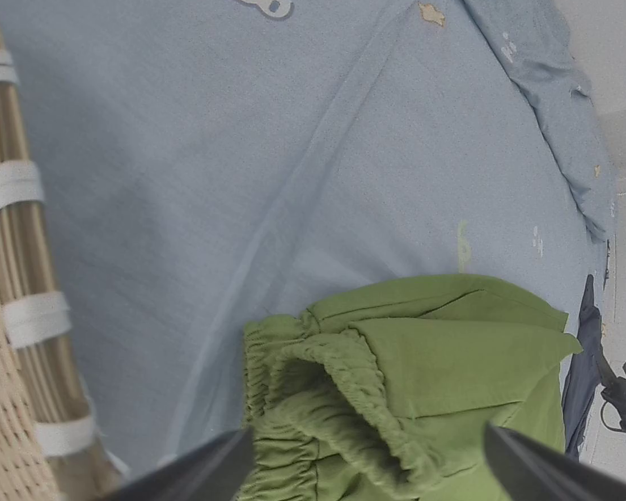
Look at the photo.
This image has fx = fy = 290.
**Seen from the camera, which is farther off, pixel (x=138, y=442) or pixel (x=581, y=367)? Answer in a sentence.**
Out of pixel (x=138, y=442) and pixel (x=581, y=367), the one further from the camera is pixel (x=581, y=367).

**Farther one, pixel (x=169, y=54) or pixel (x=610, y=169)? Answer in a sentence.**
Seen from the camera, of pixel (x=169, y=54) and pixel (x=610, y=169) the further one is pixel (x=610, y=169).

**Now determine: pixel (x=435, y=133) or pixel (x=275, y=274), which is farther from the camera? Answer in a sentence.**
Comparing how far pixel (x=435, y=133) and pixel (x=275, y=274) are from the camera, the farther is pixel (x=435, y=133).

**At what distance from the camera does pixel (x=312, y=297) appear? Use cm. Answer in a sentence.**
The camera is separated from pixel (x=312, y=297) by 14.5cm.

**Checking: how far is pixel (x=138, y=442) from pixel (x=275, y=274)? Use cm. Answer in a sentence.**
Measured point to point, pixel (x=138, y=442) and pixel (x=275, y=274) are 9.2cm apart.

**what's the real distance pixel (x=435, y=133) to pixel (x=581, y=367)
Use cm. Answer in a sentence.**
The distance of pixel (x=435, y=133) from pixel (x=581, y=367) is about 62.7cm.

